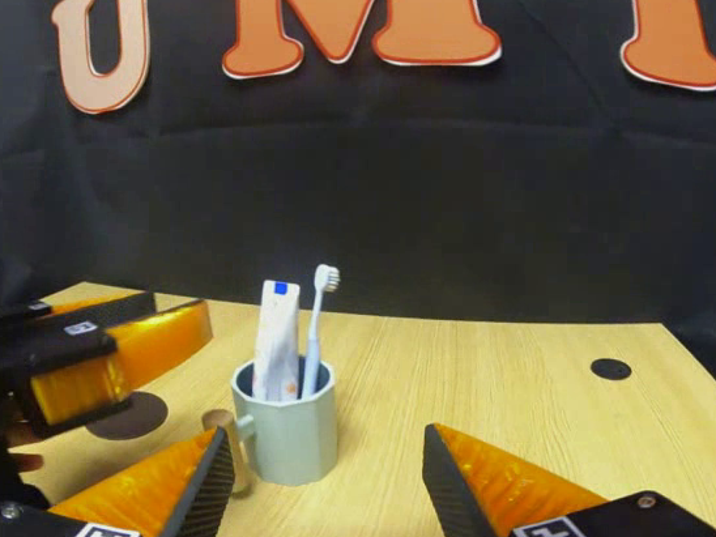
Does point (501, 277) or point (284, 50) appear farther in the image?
point (501, 277)

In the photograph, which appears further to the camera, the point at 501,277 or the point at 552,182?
the point at 501,277

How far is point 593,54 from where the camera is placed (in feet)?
1.219

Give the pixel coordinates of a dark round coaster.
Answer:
(130, 414)

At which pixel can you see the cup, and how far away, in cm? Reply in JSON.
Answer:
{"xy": [292, 431], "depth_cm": 26.0}

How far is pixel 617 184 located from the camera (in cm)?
44.2

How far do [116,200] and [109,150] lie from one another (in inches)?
4.00

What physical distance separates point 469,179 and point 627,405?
1.138 ft

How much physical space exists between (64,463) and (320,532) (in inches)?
9.02

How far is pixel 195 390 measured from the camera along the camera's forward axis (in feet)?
1.336

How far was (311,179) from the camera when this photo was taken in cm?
53.7

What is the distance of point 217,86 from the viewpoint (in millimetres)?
493

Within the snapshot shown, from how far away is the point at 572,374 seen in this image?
0.416 metres

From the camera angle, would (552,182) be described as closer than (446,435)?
No

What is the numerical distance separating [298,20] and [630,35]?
41.3cm

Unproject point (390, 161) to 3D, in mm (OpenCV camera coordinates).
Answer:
(41, -149, 501)

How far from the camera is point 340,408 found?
38.6 centimetres

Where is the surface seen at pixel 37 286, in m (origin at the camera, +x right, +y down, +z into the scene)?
(-0.657, 0.050, 0.678)

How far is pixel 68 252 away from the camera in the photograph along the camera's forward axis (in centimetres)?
70.8
